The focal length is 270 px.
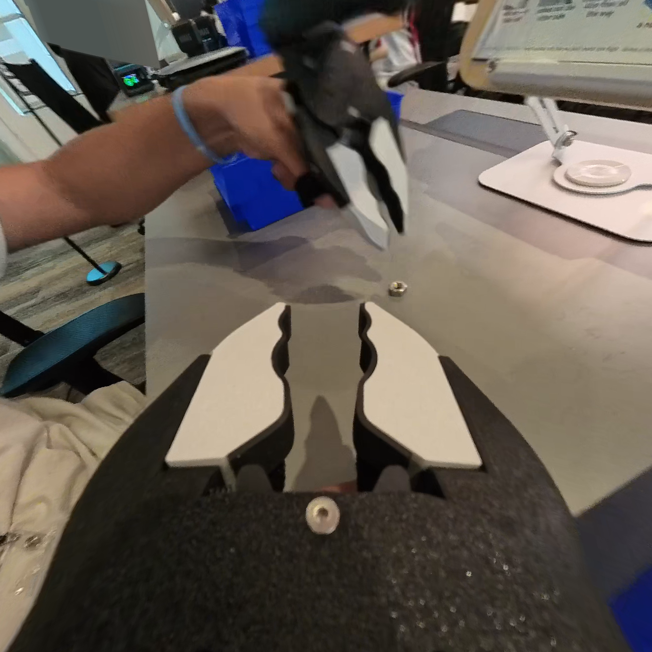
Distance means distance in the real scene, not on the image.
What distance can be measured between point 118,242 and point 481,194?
9.191 ft

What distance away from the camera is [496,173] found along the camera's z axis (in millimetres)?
397

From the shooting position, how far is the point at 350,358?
257 millimetres

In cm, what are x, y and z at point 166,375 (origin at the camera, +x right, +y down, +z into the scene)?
(-16.8, 5.2, 28.8)

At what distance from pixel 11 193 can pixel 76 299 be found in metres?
2.082

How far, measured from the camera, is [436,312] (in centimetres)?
27.0

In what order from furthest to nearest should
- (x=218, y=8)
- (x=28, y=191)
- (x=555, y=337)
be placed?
(x=218, y=8)
(x=28, y=191)
(x=555, y=337)

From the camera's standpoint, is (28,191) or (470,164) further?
(470,164)

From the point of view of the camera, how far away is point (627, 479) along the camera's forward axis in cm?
16.5

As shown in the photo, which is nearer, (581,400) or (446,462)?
(446,462)

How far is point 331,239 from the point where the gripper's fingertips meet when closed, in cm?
26.3

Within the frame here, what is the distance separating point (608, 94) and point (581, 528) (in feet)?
1.068

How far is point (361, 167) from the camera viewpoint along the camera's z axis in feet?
0.709

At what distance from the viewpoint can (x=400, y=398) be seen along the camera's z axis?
7.8cm

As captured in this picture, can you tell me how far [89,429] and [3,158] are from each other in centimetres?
514.7

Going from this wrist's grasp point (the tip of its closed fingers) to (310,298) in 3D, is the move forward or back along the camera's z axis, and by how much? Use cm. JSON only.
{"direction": "forward", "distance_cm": 17.5}

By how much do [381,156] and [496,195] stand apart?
0.774 feet

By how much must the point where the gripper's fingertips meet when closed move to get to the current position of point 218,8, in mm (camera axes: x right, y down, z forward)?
(-275, -805, 559)

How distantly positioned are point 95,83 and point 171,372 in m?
2.283

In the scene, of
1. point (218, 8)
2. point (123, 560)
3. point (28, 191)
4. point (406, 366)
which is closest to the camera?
point (123, 560)

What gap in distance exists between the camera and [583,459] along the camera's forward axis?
175 mm

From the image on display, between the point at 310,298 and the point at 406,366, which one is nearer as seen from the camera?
the point at 406,366

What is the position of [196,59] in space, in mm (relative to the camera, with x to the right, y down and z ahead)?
(-276, -566, 581)

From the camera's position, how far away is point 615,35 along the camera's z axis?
222 millimetres

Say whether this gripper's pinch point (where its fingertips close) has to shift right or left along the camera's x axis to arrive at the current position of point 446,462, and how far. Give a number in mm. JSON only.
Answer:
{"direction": "right", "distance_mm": 28}

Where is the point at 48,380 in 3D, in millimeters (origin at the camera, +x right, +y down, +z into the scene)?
(-419, 83, 413)

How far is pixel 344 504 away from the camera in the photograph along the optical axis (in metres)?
0.051
